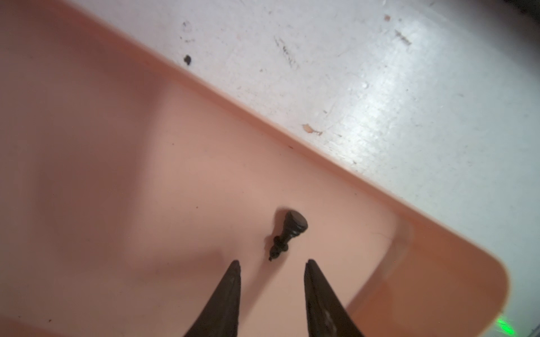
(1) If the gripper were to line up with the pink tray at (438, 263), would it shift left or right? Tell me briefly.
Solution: To grasp the pink tray at (438, 263), the jaws have to slide right.
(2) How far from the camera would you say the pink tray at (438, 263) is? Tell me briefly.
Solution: Seen from the camera, the pink tray at (438, 263) lies at a depth of 3.9 in.
